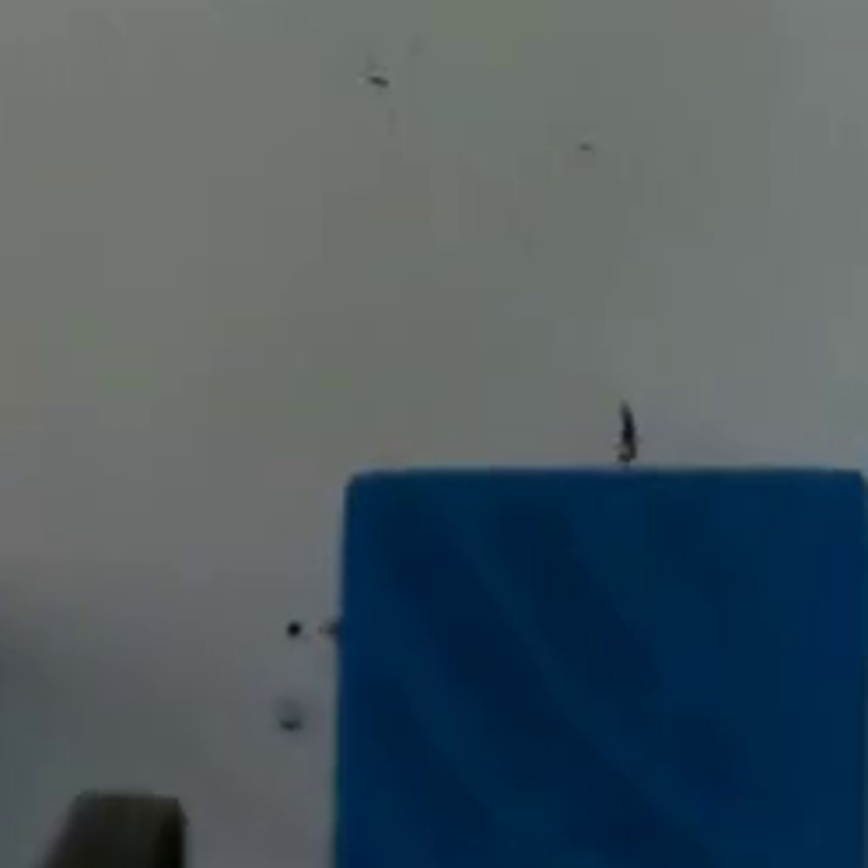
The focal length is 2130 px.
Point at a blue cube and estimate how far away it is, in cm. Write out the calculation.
Pixel: (603, 666)
Opposite edges: (342, 735), (867, 741)
Apparent size = √((867 - 342)² + (741 - 735)²) = 525 px
Physical size ≈ 4.9 cm
Depth = focal length · physical size / apparent size = 2130 · 4.9 / 525 = 19.9 cm
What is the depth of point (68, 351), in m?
0.270
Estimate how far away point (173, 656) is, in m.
0.263
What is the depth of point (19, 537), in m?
0.267
